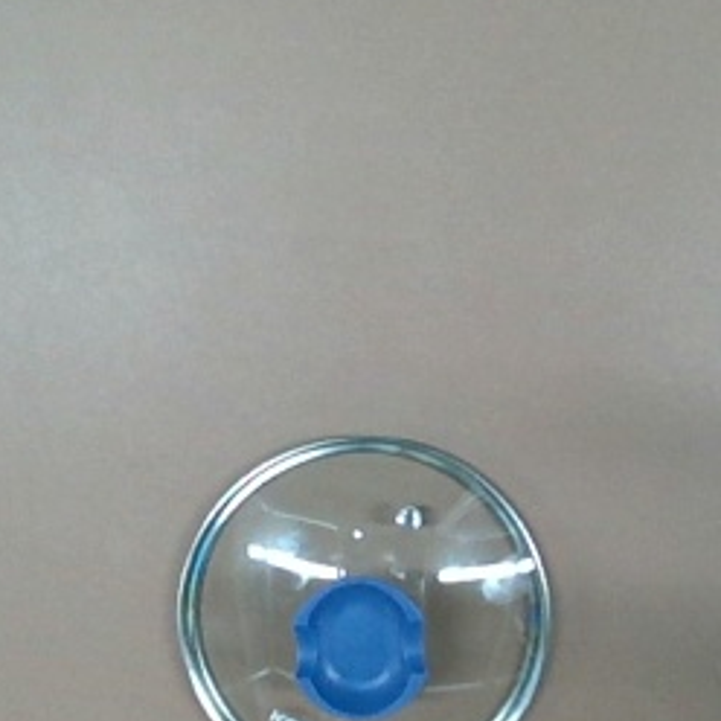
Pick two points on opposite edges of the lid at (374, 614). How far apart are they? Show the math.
Actual size ≈ 17.4 cm
Edges: (178, 614), (548, 614)
Size in the image = 548 - 178 = 370 px
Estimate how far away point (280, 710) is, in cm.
54.1
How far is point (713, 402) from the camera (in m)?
0.518
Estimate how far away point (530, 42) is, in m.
0.498
